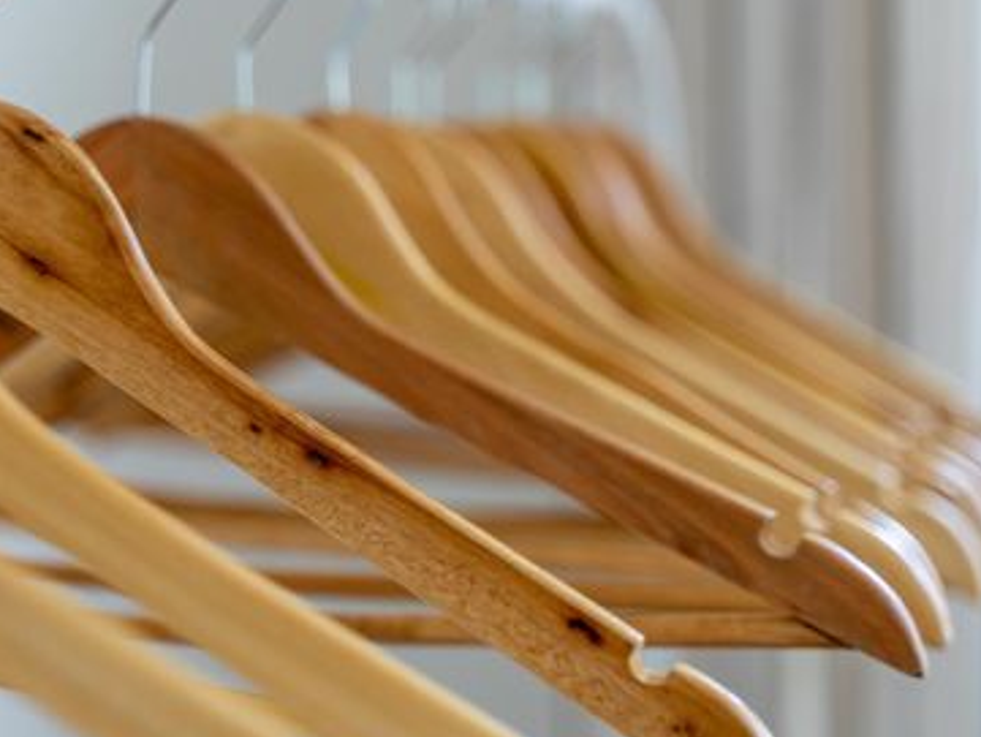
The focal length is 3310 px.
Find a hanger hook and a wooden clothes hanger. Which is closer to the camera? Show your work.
Hanger hook: at (357, 17), depth ≈ 112.6 cm
Wooden clothes hanger: at (612, 398), depth ≈ 92.3 cm
Depths: 92.3 < 112.6
Closer to the camera: wooden clothes hanger
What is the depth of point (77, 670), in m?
0.635
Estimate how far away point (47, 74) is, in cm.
136.9
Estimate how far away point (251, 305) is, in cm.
89.7
